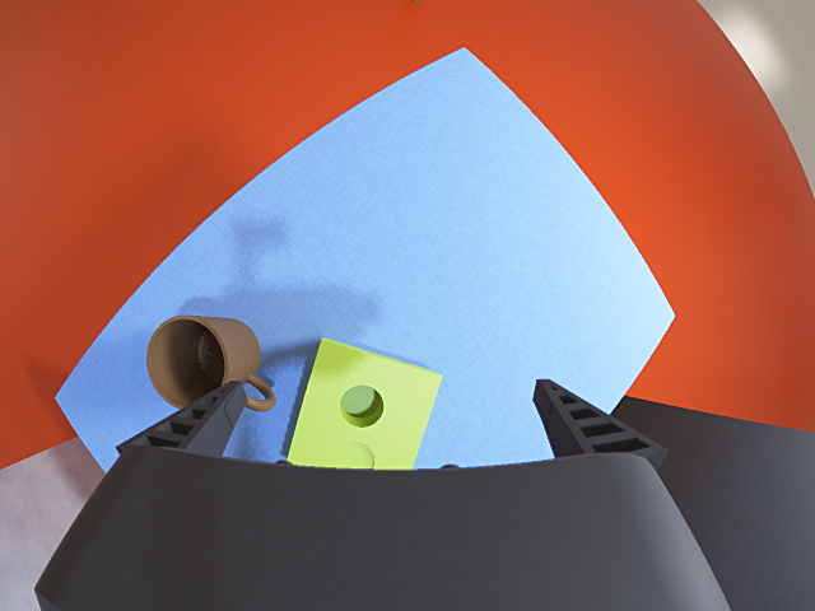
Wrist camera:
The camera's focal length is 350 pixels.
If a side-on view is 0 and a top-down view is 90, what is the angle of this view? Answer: 79 degrees.
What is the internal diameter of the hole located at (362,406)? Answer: 40 mm.
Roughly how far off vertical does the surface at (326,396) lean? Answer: 90 degrees.
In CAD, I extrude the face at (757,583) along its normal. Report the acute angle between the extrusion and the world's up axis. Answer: 90 degrees.
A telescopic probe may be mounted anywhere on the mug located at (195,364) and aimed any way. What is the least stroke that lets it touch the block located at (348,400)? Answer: 23 mm.
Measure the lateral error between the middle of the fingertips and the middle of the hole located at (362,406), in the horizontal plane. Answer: 49 mm.
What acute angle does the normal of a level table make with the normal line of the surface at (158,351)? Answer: 90 degrees.
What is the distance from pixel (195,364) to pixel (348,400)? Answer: 161 mm.
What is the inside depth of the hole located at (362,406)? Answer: 35 mm.
